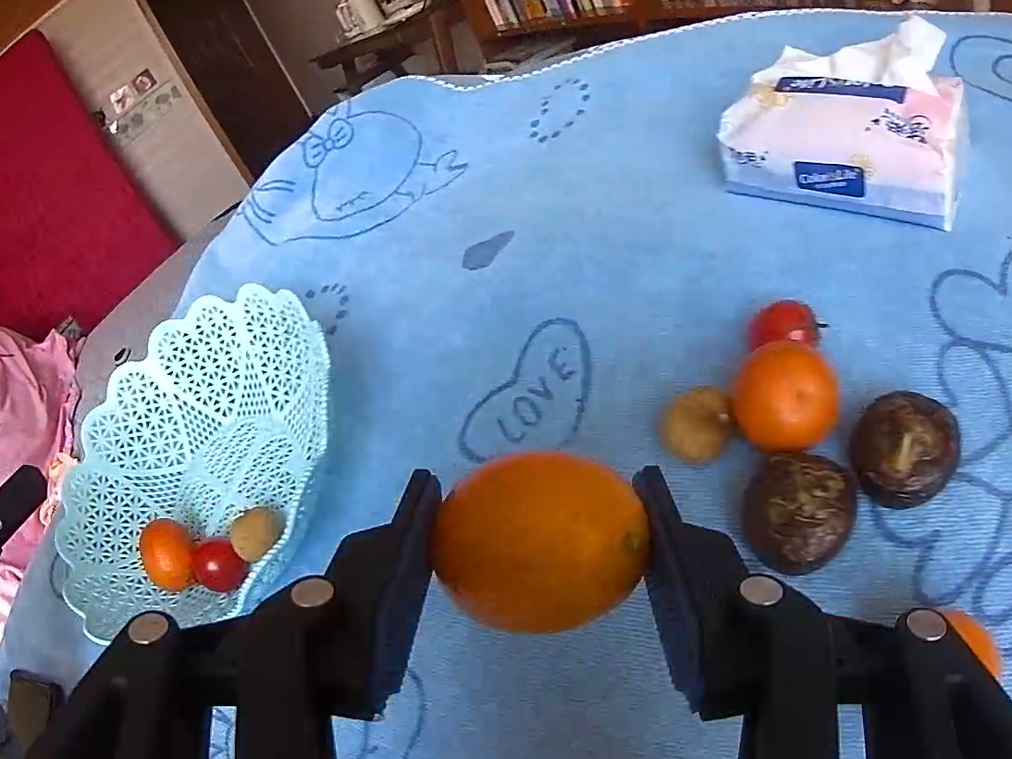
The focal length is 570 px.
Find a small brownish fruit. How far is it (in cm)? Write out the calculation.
Pixel: (697, 427)
Edge pixels: (680, 459), (715, 389)
Span in pixels = sqrt((715 - 680)**2 + (459 - 389)**2) = 78 px
True span ~ 2.8 cm
Depth = focal length * true span / span in pixels = 570 * 2.8 / 78 = 20.5 cm
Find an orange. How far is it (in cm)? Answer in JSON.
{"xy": [538, 539], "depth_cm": 9.8}
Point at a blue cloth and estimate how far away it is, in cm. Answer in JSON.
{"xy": [518, 264], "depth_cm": 32.4}
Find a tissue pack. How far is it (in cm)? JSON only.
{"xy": [882, 146], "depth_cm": 21.4}
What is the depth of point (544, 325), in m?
0.28
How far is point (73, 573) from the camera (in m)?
0.22
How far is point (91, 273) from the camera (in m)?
2.48
